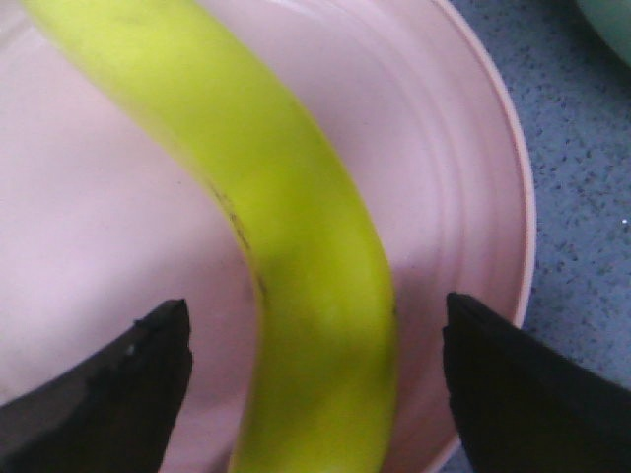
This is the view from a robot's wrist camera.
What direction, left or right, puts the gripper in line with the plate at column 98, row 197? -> left
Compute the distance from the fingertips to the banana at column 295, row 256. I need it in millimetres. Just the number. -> 25
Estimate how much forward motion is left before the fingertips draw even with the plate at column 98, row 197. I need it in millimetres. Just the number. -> 47
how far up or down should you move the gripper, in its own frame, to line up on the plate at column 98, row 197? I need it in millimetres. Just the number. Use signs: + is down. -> -24
